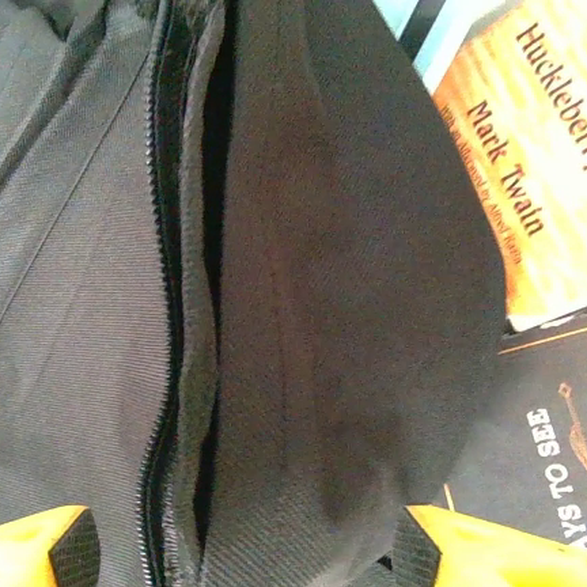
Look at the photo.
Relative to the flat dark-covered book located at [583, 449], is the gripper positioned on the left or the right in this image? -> left
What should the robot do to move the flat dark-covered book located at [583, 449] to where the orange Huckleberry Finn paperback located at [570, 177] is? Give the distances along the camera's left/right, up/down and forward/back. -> left 0.010 meters, up 0.090 meters and back 0.008 meters
